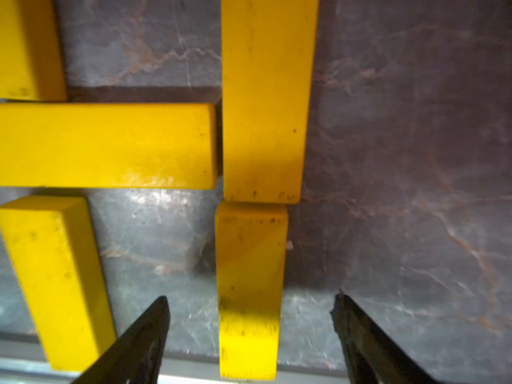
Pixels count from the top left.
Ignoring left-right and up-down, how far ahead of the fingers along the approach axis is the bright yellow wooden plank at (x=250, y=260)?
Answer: approx. 0.7 cm
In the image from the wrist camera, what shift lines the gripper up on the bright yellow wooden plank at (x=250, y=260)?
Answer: left 0.1 cm, up 2.1 cm
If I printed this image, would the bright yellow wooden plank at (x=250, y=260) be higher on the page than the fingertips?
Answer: yes
